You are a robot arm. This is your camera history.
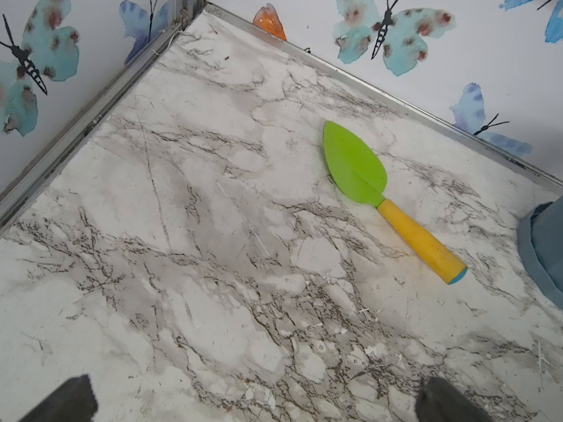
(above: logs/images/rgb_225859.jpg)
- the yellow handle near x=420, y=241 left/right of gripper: Right
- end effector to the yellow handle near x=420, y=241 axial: 23.2 cm
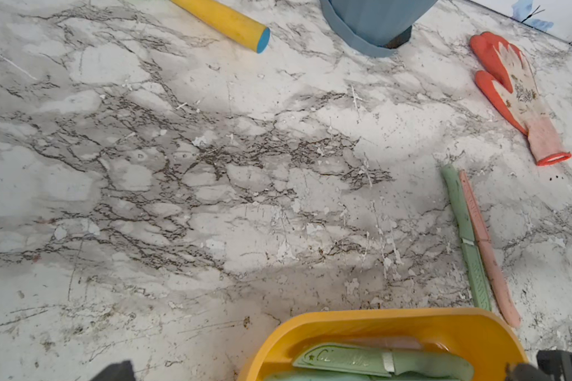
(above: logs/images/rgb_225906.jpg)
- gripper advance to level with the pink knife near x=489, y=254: 27.2 cm
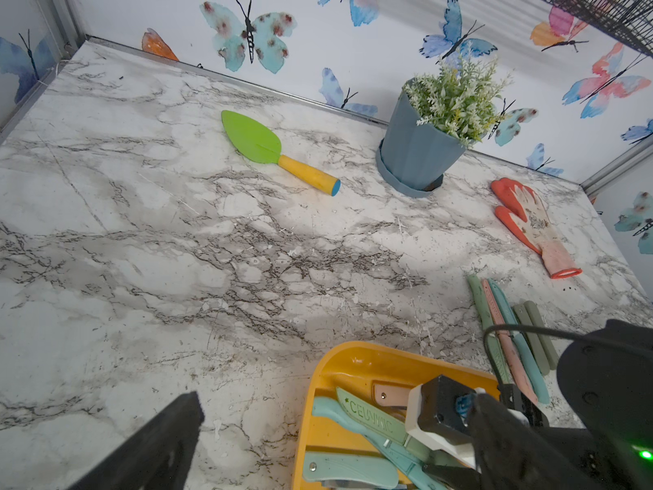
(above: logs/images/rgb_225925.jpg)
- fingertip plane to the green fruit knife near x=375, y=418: 11.3 cm
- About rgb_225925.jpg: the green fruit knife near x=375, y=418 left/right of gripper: Right
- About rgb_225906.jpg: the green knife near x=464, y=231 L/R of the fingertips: Right
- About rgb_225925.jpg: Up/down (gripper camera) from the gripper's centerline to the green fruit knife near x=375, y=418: Down
